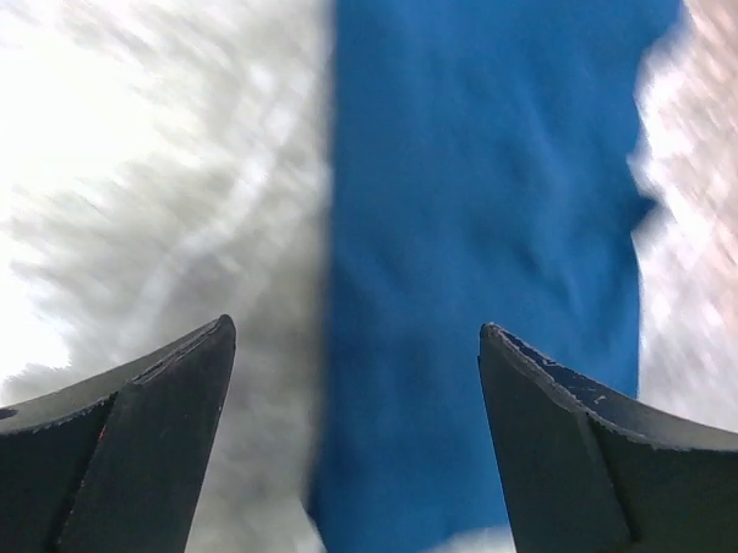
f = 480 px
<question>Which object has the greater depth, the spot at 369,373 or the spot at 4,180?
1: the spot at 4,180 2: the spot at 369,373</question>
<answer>2</answer>
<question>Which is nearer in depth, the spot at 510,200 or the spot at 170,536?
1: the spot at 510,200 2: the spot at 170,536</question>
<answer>2</answer>
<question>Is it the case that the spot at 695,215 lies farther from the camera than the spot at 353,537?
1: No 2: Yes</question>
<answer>2</answer>
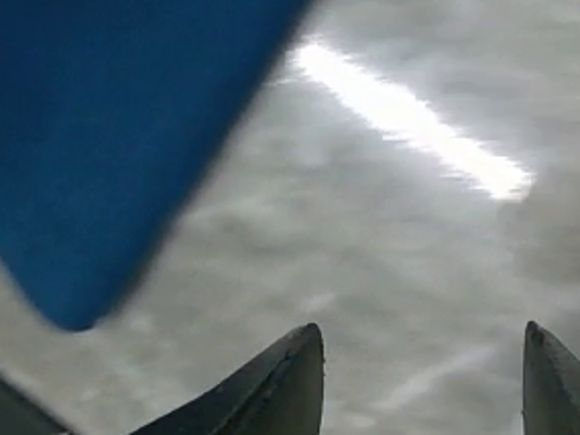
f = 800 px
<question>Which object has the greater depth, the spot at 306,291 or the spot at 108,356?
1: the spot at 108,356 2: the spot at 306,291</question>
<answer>1</answer>
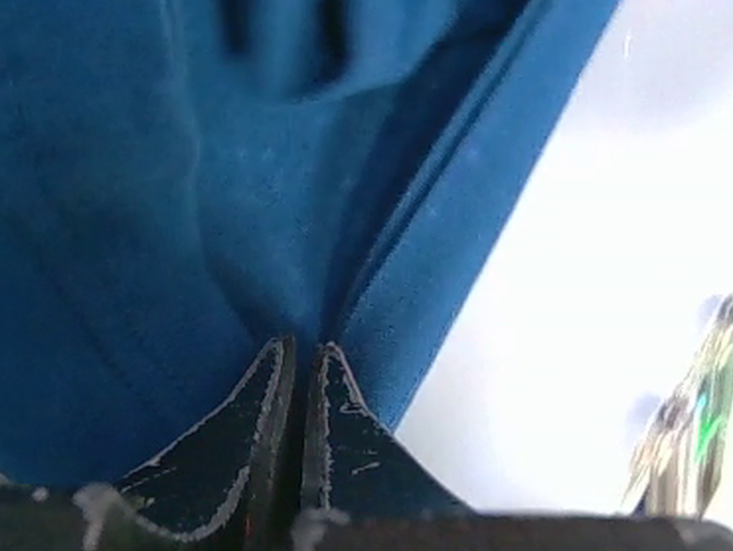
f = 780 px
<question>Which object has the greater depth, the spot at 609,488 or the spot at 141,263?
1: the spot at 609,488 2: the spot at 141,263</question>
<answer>1</answer>
